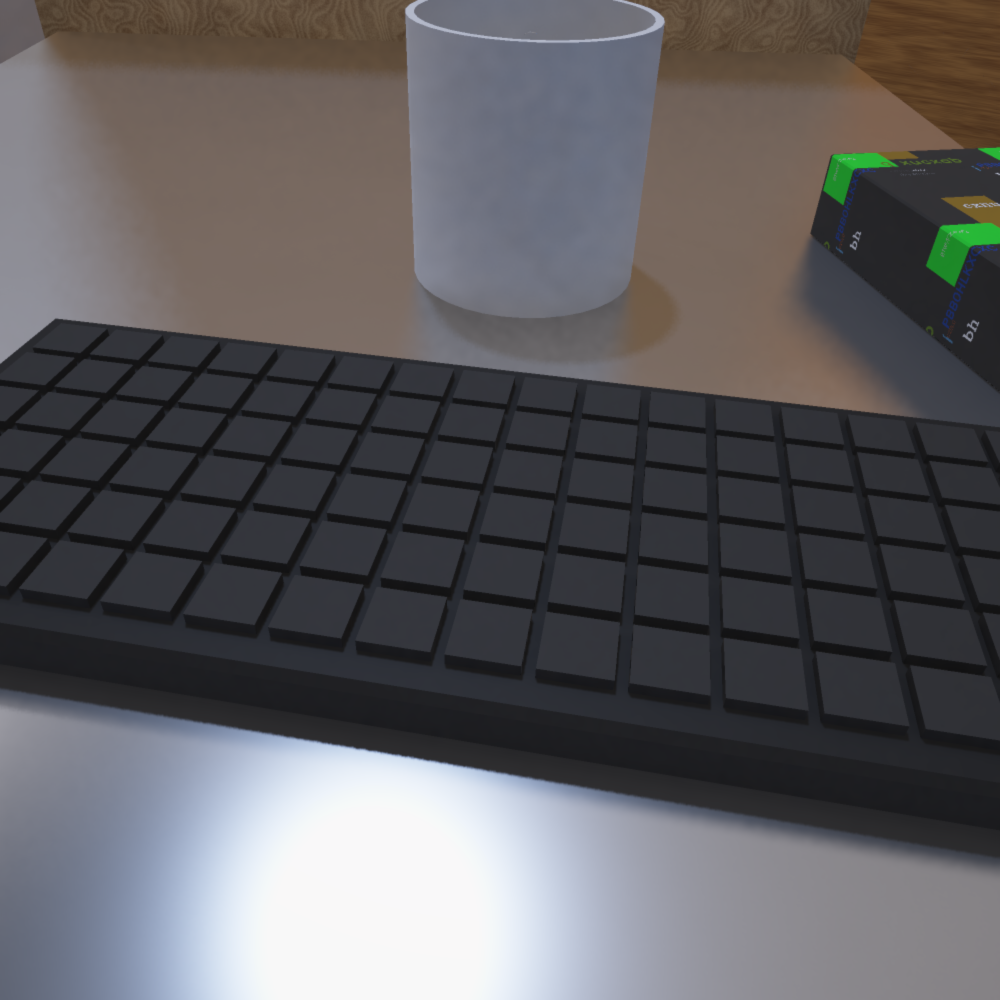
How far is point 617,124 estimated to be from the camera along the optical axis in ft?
0.960

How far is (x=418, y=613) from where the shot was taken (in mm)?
186

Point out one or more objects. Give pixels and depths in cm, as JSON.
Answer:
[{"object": "mug", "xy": [529, 149], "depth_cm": 28.8}]

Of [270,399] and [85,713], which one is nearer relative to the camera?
[85,713]

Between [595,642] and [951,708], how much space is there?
7.1cm

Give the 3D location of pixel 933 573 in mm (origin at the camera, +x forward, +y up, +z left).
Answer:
(200, -17, -101)

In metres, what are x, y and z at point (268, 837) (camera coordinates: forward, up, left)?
(0.164, -0.064, 0.044)

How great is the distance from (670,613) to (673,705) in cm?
2.3

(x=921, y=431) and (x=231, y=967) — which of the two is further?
(x=921, y=431)

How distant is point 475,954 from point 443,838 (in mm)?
22

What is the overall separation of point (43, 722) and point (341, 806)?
6.8cm

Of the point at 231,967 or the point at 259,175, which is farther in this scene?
the point at 259,175

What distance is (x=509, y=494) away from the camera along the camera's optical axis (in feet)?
0.729

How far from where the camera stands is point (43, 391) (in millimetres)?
253

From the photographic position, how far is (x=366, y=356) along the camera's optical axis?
27.5 cm

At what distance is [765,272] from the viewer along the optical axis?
365 mm

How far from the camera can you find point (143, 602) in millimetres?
186

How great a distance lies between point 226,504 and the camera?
0.215 m
